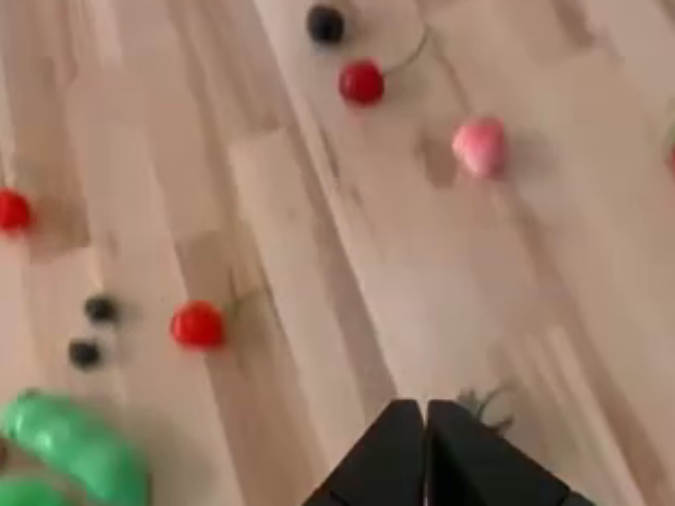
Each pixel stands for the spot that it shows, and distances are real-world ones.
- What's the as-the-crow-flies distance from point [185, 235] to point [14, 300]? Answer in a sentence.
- The vector from point [185, 235] to point [14, 300] has a length of 10.3 cm.
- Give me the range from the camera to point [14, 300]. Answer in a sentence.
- Point [14, 300] sits 39.9 cm from the camera.
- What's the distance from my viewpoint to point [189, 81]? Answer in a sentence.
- The distance between the lens and point [189, 81] is 44.1 cm.
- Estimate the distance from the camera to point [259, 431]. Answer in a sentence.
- In camera coordinates, point [259, 431] has a depth of 34.6 cm.
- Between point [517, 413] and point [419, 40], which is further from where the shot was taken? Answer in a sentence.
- Looking at point [419, 40] and point [517, 413], the one further back is point [419, 40].
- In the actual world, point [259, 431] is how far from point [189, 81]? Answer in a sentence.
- From point [259, 431] to point [189, 81] it is 22.0 cm.
